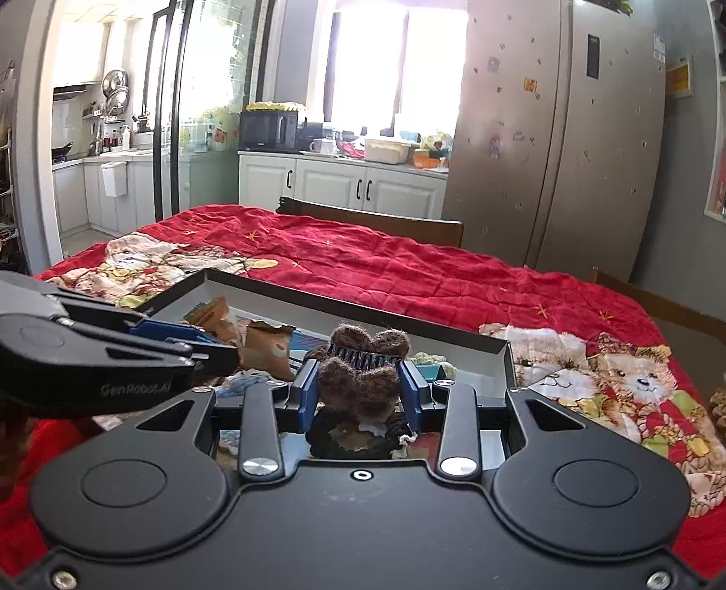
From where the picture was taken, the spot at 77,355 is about 77 mm away.
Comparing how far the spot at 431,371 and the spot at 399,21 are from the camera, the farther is the spot at 399,21.
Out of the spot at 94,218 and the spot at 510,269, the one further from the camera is the spot at 94,218.
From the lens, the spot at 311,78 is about 2018 mm away.
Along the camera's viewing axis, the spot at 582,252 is 1181 mm out.
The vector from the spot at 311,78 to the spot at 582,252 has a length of 1994 mm.
